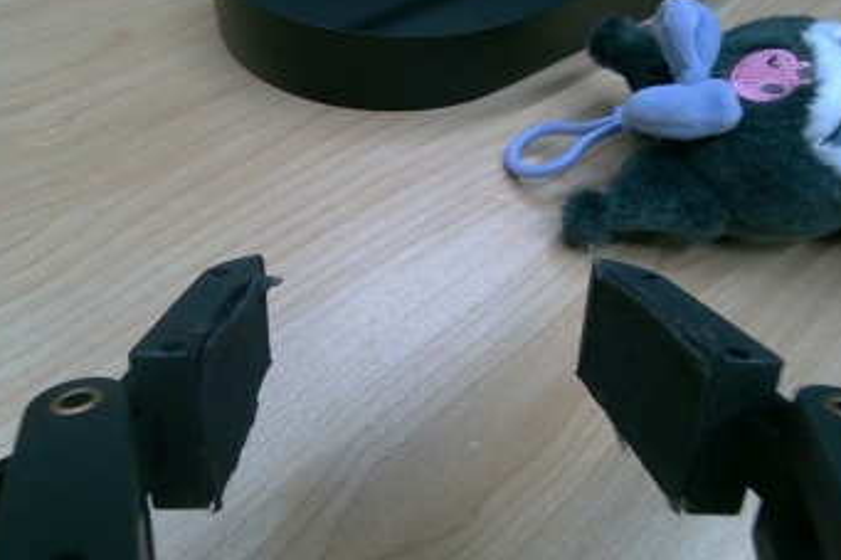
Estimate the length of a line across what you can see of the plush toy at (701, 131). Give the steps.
Actual span ≈ 7.2 cm
Opposite edges: (700, 5), (702, 240)
Span in pixels = √((702 − 700)² + (240 − 5)²) = 235 px
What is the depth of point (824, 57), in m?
0.147
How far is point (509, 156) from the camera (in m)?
0.187
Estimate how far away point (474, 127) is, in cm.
20.2
